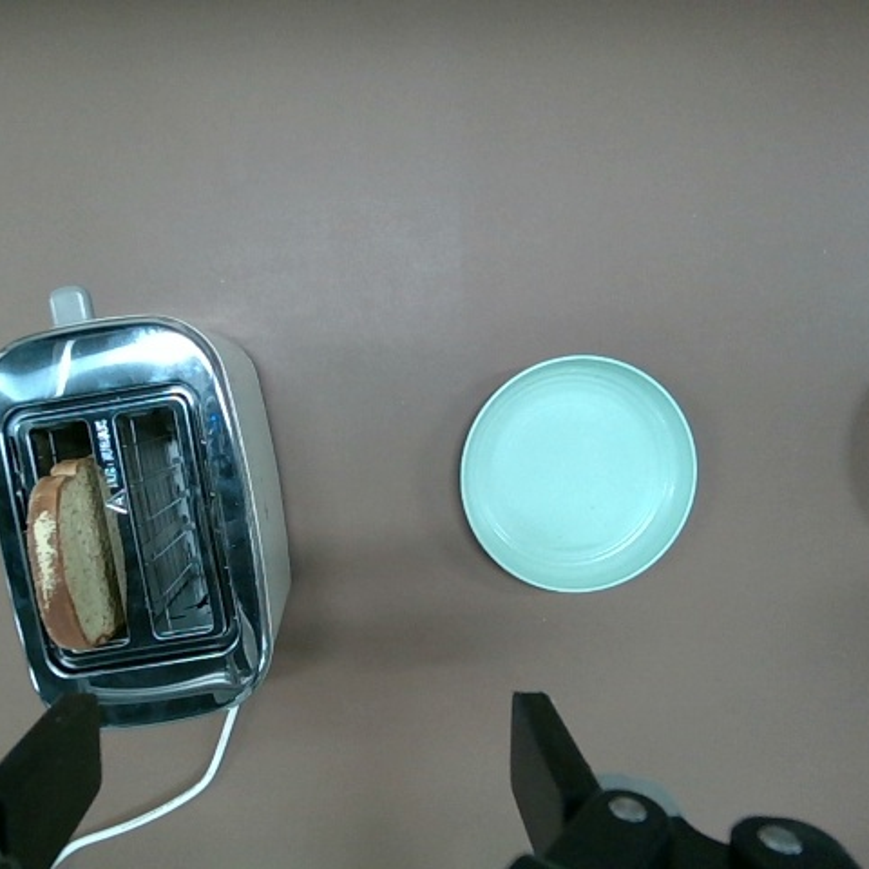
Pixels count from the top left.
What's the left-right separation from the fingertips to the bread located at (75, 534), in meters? 0.145 m to the left
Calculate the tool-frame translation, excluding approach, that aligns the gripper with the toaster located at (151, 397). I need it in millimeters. 107 mm to the left; 67 mm up
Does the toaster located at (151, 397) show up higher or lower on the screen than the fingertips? higher
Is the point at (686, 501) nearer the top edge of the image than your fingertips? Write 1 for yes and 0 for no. 1
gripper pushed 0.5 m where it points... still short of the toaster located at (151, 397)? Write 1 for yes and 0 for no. 0
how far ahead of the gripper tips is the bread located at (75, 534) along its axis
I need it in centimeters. 22.7 cm
